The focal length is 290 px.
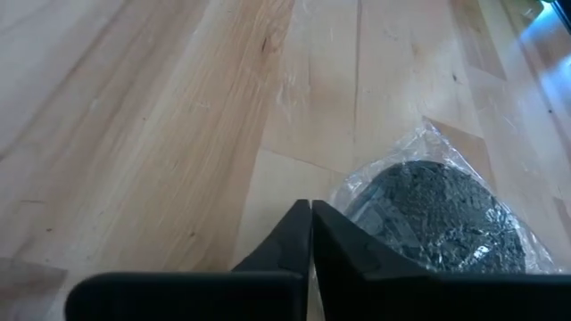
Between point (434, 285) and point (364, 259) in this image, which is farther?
point (364, 259)

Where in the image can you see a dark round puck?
[433, 212]

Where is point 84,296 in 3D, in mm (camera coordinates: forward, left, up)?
(34, 25, -16)

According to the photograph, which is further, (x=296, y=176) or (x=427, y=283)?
(x=296, y=176)

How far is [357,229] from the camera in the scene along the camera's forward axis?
0.08 metres

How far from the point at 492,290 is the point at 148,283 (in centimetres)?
4.1

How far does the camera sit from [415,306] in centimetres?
3.8

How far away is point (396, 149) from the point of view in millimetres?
144

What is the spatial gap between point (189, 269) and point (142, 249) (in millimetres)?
16

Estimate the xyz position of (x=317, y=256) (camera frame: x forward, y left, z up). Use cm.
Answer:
(9.1, -0.9, -3.0)

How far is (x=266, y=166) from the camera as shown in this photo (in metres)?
0.12

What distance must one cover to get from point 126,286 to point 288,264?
1.32 inches

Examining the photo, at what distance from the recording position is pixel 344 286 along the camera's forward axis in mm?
67

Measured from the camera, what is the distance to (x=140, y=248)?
89 mm

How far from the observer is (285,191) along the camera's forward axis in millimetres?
116

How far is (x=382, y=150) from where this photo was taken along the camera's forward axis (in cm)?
14.2

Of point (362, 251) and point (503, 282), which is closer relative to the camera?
point (503, 282)

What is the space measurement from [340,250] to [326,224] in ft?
0.05
